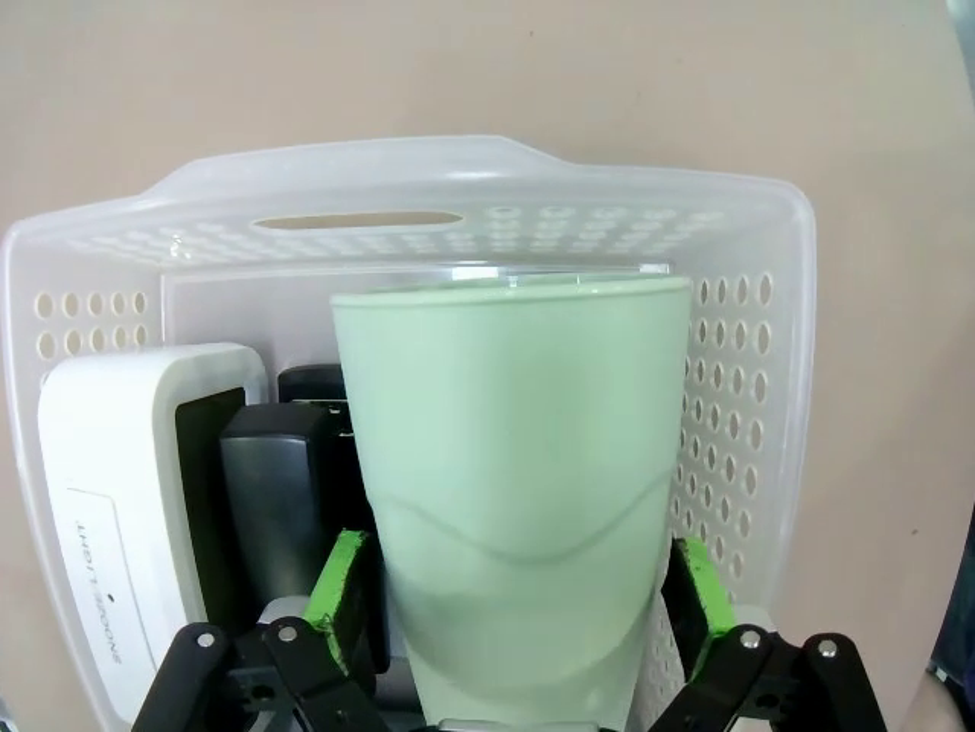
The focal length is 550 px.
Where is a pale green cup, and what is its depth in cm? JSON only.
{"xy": [515, 400], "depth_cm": 8.7}
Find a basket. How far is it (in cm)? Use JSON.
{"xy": [224, 232], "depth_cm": 13.6}
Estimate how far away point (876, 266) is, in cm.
18.0
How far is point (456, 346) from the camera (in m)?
0.086
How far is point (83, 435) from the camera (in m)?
0.121
